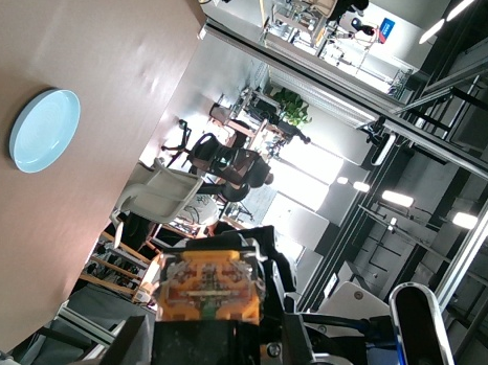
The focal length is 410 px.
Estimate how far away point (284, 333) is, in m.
0.14
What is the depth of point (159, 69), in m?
1.27
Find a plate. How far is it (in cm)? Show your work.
Position in the image: (44, 130)
Edge pixels: (18, 168), (69, 91)
Size in pixels = sqrt((69 - 18)**2 + (168 - 91)**2) = 92 px
Physical size ~ 18.2 cm
Distance from the camera = focal length * physical size / size in pixels = 410 * 18.2 / 92 = 81.1 cm
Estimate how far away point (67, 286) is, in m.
1.43
